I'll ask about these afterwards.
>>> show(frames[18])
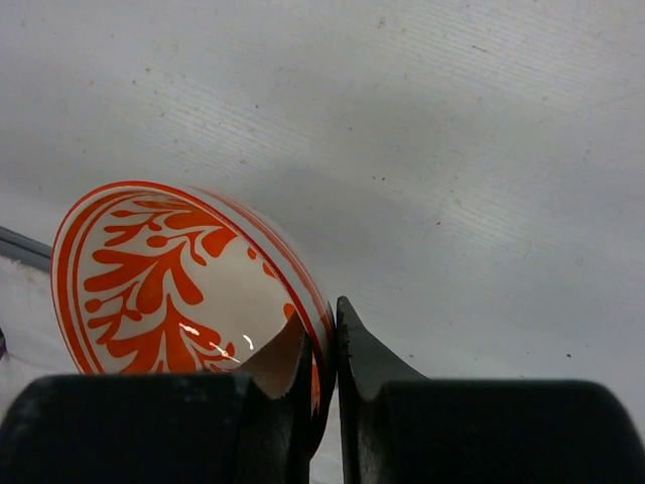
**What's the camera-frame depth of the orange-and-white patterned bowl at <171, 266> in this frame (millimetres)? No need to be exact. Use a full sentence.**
The range from the camera to the orange-and-white patterned bowl at <171, 266> is 171 millimetres.

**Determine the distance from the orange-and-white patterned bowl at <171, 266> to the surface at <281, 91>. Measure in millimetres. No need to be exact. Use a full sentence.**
The distance from the orange-and-white patterned bowl at <171, 266> to the surface at <281, 91> is 162 millimetres.

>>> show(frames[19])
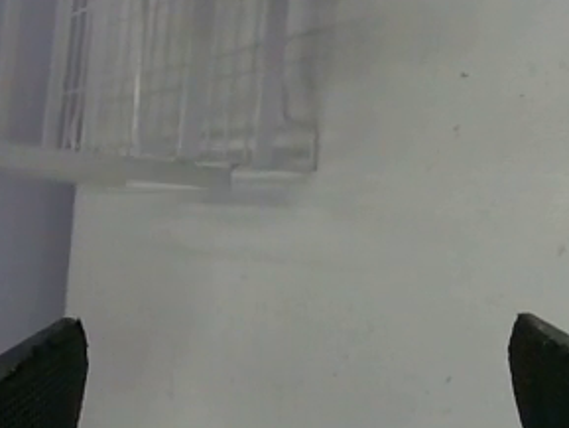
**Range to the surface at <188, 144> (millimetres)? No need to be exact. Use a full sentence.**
From the lens, the surface at <188, 144> is about 499 millimetres away.

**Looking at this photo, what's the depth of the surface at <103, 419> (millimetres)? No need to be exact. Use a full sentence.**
The depth at the surface at <103, 419> is 789 millimetres.

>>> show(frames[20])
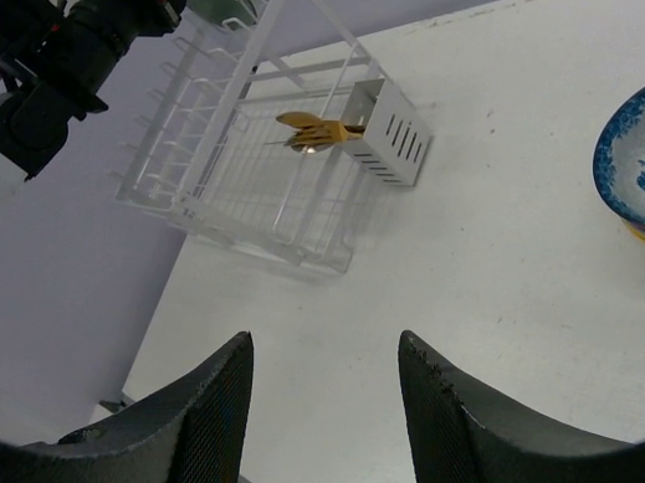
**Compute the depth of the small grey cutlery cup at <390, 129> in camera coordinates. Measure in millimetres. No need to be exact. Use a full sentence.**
The distance between the camera and the small grey cutlery cup at <390, 129> comes out to 569 millimetres.

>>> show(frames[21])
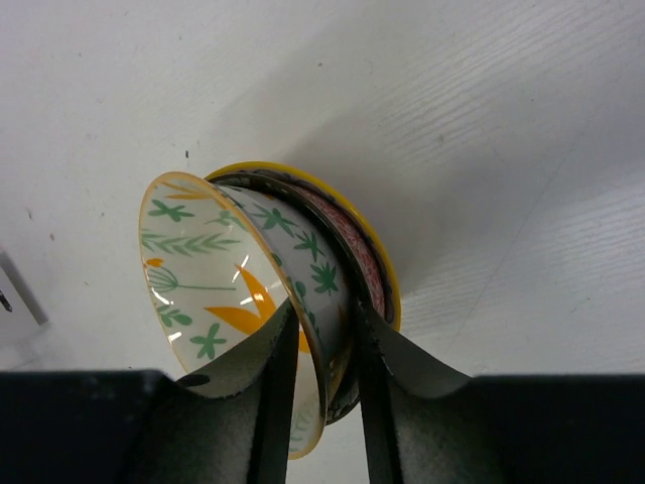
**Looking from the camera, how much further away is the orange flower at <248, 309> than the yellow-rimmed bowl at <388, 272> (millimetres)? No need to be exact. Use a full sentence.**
The depth of the orange flower at <248, 309> minus the depth of the yellow-rimmed bowl at <388, 272> comes out to 50 millimetres.

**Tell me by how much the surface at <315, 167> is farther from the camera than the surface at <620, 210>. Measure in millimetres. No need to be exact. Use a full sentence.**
Along the optical axis, the surface at <315, 167> is offset behind the surface at <620, 210> by 48 millimetres.

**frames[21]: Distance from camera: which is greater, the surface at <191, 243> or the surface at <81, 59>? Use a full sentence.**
Seen from the camera, of the surface at <191, 243> and the surface at <81, 59> the further one is the surface at <81, 59>.

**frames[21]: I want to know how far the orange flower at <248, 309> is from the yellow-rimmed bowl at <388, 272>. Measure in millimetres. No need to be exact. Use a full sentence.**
The real-world distance between the orange flower at <248, 309> and the yellow-rimmed bowl at <388, 272> is approximately 87 millimetres.

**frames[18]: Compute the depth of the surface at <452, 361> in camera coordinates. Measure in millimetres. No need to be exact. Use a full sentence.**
The distance between the camera and the surface at <452, 361> comes out to 333 millimetres.

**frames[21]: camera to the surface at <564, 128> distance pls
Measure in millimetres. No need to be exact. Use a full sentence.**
From where the picture was taken, the surface at <564, 128> is about 164 millimetres away.

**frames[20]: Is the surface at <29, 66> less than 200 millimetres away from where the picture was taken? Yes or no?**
no

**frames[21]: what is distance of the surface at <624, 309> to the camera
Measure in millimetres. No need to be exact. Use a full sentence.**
The estimated depth of the surface at <624, 309> from the camera is 177 millimetres.

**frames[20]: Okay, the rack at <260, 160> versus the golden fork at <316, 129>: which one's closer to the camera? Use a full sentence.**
Between the rack at <260, 160> and the golden fork at <316, 129>, the lens is nearest to the golden fork.

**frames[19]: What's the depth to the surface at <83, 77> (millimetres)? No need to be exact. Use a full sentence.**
The range from the camera to the surface at <83, 77> is 914 millimetres.

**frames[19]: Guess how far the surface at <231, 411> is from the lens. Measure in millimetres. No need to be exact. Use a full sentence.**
The distance between the lens and the surface at <231, 411> is 600 millimetres.

